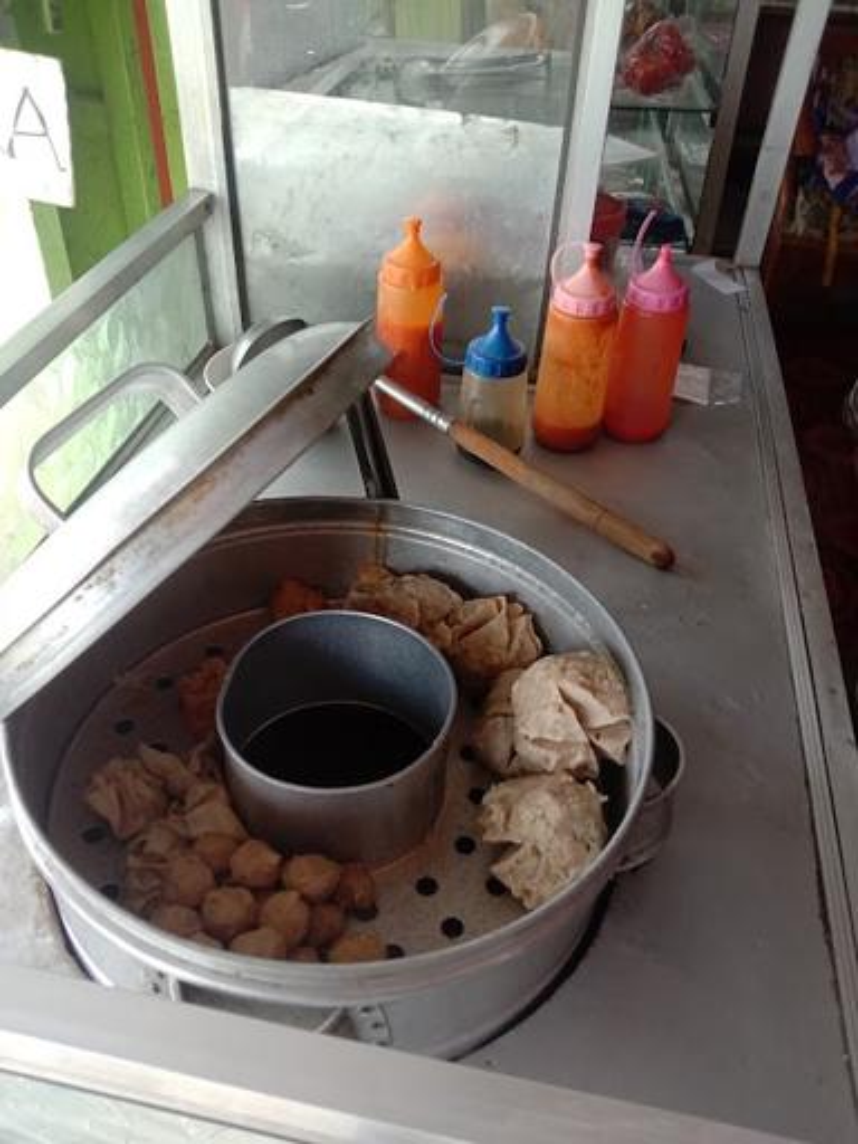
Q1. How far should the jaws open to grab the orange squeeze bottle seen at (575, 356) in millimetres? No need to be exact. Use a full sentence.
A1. The orange squeeze bottle seen at (575, 356) is roughly 60 mm across.

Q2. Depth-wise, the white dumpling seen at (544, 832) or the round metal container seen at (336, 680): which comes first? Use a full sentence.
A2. Checking the white dumpling seen at (544, 832) against the round metal container seen at (336, 680), the one with less depth is the white dumpling.

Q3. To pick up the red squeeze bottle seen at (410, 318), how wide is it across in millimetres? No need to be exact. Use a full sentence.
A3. The width of the red squeeze bottle seen at (410, 318) is 54 mm.

